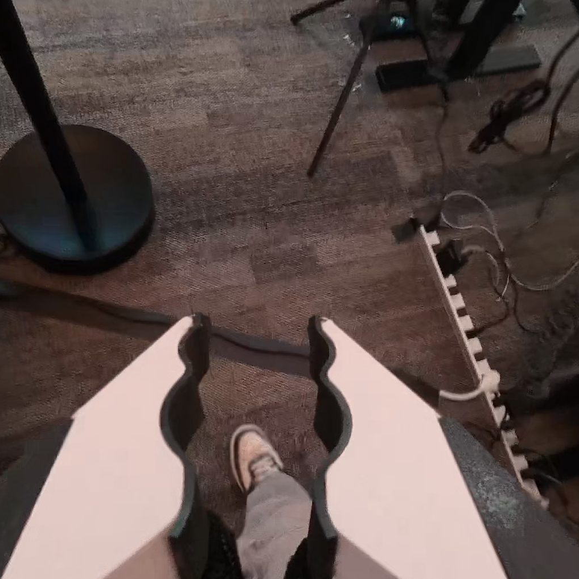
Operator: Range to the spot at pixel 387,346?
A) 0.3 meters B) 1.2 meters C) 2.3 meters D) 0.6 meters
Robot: B
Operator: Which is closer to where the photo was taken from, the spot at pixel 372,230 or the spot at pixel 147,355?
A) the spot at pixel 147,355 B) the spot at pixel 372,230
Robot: A
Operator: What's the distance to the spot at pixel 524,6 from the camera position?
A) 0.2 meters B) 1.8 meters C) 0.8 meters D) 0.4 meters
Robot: B
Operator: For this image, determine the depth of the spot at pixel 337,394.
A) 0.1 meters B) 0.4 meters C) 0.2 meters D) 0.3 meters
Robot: A
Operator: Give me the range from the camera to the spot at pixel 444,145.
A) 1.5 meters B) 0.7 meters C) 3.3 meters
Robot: A
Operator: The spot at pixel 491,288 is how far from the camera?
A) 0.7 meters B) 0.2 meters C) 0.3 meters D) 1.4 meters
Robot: D
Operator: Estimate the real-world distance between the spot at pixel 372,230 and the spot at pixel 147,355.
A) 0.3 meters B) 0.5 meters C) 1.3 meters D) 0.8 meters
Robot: C
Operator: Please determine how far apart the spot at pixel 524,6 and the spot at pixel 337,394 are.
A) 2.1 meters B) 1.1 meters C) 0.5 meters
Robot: A
